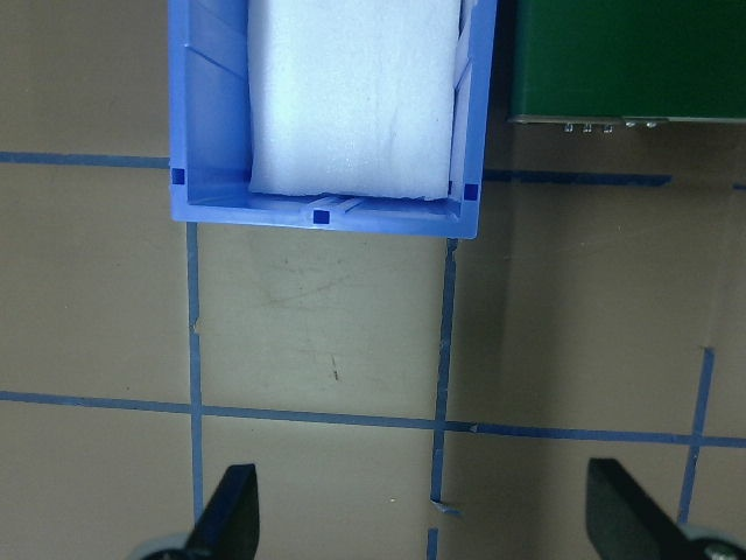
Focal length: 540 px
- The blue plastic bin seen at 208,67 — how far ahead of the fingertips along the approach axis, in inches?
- Around 9.0 inches
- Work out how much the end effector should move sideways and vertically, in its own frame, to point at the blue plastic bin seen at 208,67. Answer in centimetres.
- 12.9 centimetres left; 17.9 centimetres up
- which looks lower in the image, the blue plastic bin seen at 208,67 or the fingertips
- The fingertips
